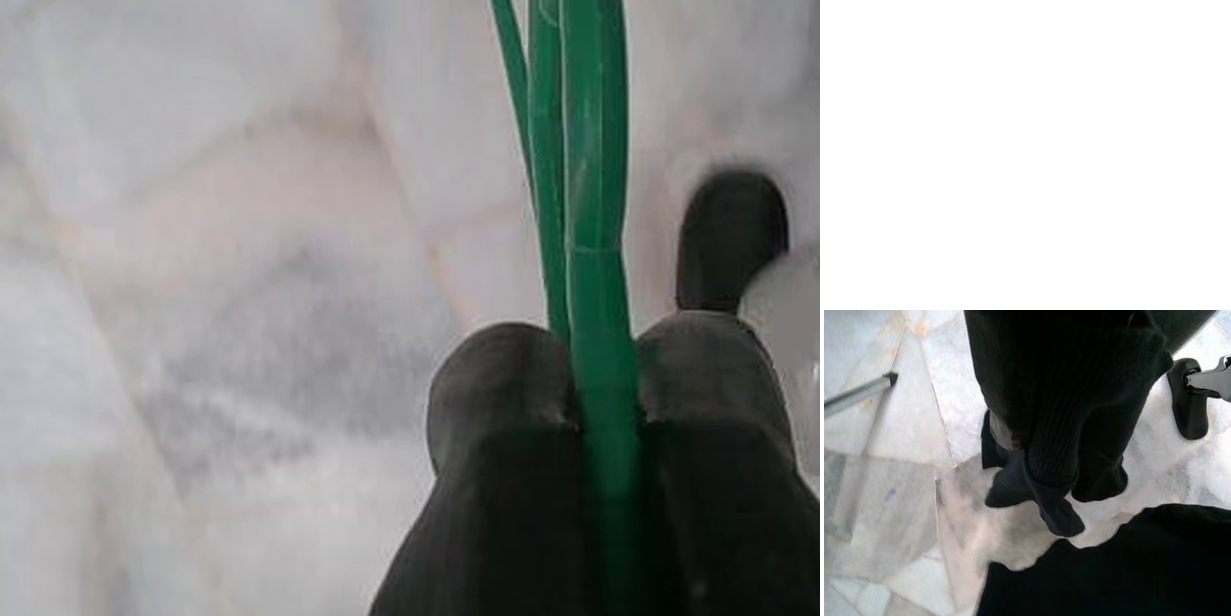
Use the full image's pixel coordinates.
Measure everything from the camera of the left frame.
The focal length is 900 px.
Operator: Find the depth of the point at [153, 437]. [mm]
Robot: 672
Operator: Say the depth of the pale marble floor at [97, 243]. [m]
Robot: 0.669
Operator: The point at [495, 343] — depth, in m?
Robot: 0.087
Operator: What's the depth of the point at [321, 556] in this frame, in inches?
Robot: 25.7
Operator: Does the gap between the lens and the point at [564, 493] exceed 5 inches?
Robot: Nope
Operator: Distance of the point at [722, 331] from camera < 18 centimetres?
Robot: Yep
